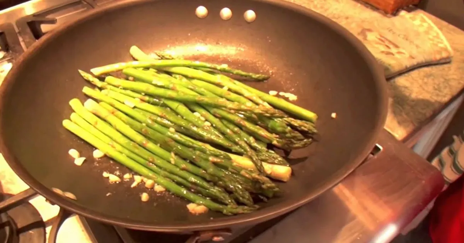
<question>Quick one: depth of the kitchen towel at (405, 43)? Use mm. Use a full sentence.</question>
<answer>The kitchen towel at (405, 43) has a depth from the camera of 605 mm.</answer>
<question>does the bundle of asparagus at (192, 128) exceed 1000 mm in distance from the camera</question>
<answer>Nope.</answer>
<question>From the camera, how far is the spot at (50, 135)? Use mm. Use a full sentence.</question>
<answer>Looking through the camera, the spot at (50, 135) is about 503 mm away.</answer>
<question>From this vantage point, how far off is the asparagus spear at (150, 173)? Use mm. Use a full sentence.</question>
<answer>Looking through the camera, the asparagus spear at (150, 173) is about 483 mm away.</answer>
<question>Tell me the distance from the viewpoint to the spot at (278, 127). Use mm. Use a full sentence.</question>
<answer>The spot at (278, 127) appears at a camera distance of 506 mm.</answer>
<question>Give the 3D distance separating the kitchen towel at (405, 43) and the asparagus spear at (150, 173). Use mm. Use a full sentence.</question>
<answer>The segment joining the kitchen towel at (405, 43) and the asparagus spear at (150, 173) has a length of 299 mm.</answer>
<question>Would you say the spot at (361, 190) lies more than 200 mm from where the camera is?</question>
<answer>Yep.</answer>
<question>Would the spot at (29, 112) be more than 700 mm from the camera in this shot?</question>
<answer>Nope.</answer>
